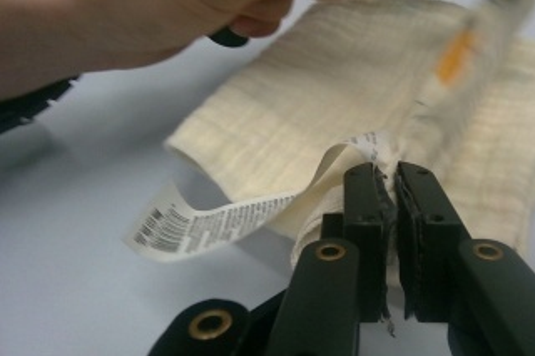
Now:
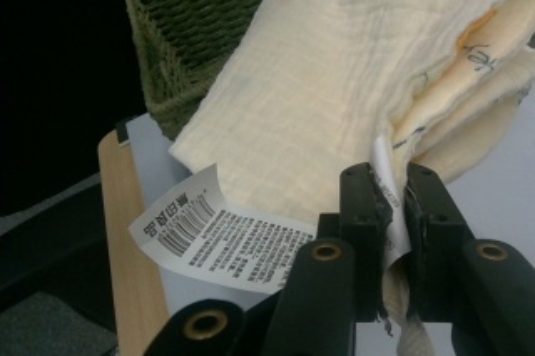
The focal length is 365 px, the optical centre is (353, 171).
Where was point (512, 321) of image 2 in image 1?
on the gripper
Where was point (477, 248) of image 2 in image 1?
on the gripper
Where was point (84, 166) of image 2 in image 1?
out of view
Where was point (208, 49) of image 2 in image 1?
out of view
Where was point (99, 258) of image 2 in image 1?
out of view
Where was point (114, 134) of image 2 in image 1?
out of view
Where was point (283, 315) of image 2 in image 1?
on the gripper
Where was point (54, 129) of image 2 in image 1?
out of view
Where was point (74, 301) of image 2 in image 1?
out of view
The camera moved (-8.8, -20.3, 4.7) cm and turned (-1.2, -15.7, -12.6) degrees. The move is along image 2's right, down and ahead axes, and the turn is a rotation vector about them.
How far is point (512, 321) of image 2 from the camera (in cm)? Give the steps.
In image 1: it moves with the camera, so can't triangulate
Estimated depth ≈ 5.3 cm
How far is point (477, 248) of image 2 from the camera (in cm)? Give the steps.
In image 1: it moves with the camera, so can't triangulate
Estimated depth ≈ 7.2 cm
